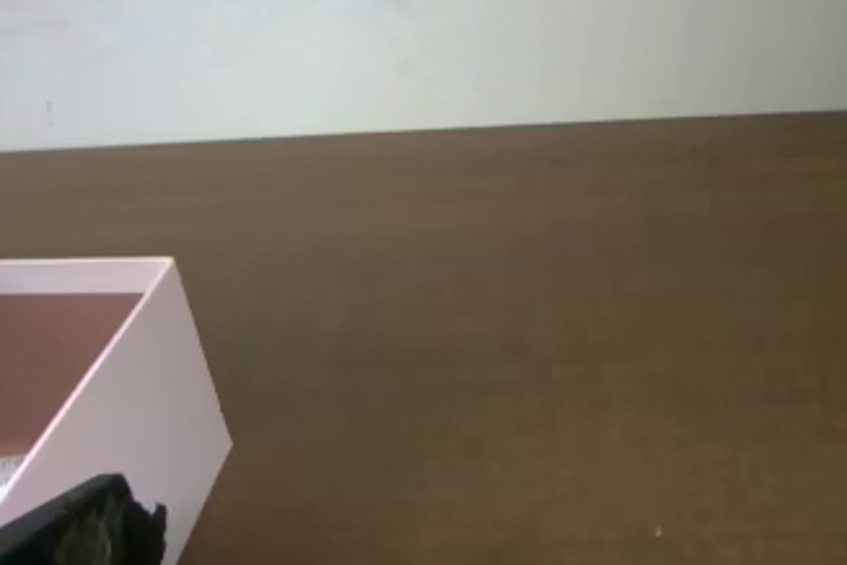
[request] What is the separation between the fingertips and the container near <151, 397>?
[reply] 22.8 centimetres
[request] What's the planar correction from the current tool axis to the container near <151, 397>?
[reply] left: 13.2 centimetres; down: 10.1 centimetres
